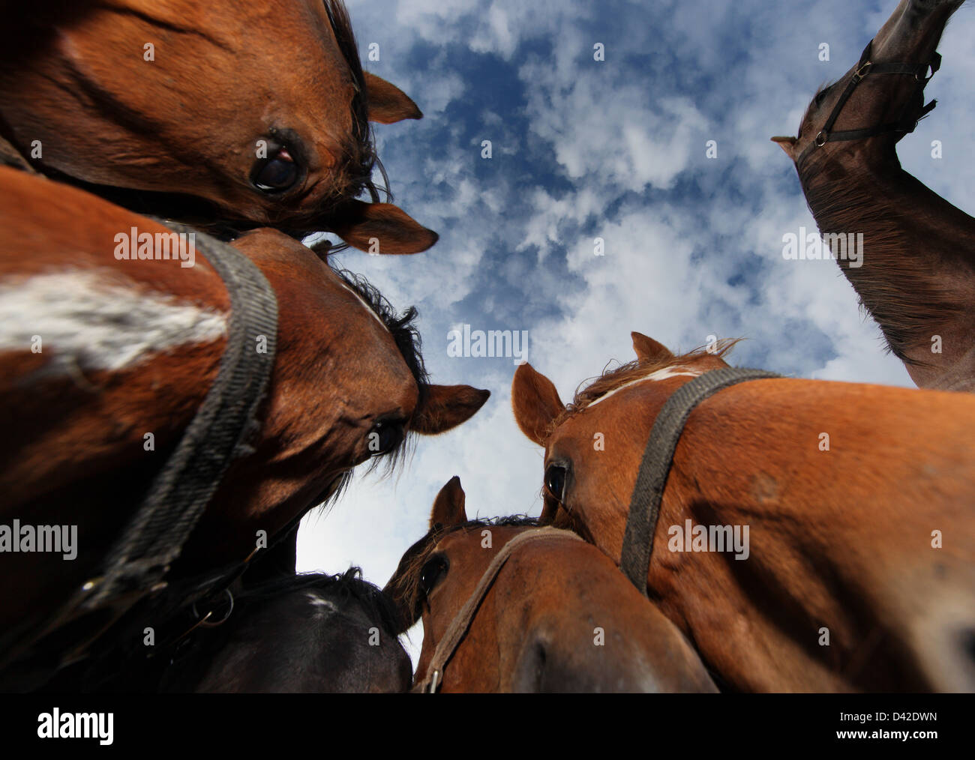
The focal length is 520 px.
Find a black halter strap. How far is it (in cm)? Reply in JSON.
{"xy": [663, 465], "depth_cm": 46.2}
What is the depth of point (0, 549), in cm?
31.6
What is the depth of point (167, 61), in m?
0.476
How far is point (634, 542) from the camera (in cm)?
48.9
